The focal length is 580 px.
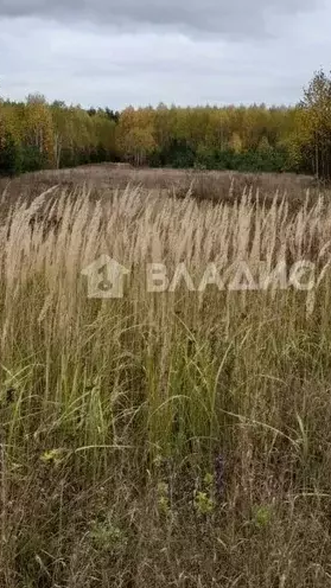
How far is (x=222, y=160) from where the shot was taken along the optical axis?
48876 mm

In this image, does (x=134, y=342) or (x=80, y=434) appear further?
(x=134, y=342)

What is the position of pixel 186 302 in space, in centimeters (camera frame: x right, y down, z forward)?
(11, 4, 295)

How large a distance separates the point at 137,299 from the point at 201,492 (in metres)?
1.25

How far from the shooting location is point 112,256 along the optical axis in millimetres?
3410

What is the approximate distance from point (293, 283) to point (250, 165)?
43.6m

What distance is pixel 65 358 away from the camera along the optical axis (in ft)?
8.05

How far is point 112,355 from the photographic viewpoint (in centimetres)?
268

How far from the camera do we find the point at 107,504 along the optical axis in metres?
1.94

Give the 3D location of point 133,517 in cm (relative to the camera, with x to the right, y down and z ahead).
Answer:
(-9, 67, 178)

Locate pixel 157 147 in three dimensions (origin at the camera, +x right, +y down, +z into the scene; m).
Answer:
(-0.97, -17.31, 68.42)

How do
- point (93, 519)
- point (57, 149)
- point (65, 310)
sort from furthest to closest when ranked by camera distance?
1. point (57, 149)
2. point (65, 310)
3. point (93, 519)

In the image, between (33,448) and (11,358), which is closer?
(33,448)

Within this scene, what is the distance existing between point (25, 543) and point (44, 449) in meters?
0.39

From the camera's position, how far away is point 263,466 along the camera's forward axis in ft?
7.11

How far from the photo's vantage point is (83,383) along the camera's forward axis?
7.86ft

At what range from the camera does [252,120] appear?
71.9 m

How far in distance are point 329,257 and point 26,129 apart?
5196 centimetres

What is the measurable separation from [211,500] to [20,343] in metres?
1.32

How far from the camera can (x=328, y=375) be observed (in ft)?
9.14

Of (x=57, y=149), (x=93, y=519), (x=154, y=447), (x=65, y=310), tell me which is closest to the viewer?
(x=93, y=519)

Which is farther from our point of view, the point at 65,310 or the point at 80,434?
the point at 65,310

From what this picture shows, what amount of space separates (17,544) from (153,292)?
145 centimetres
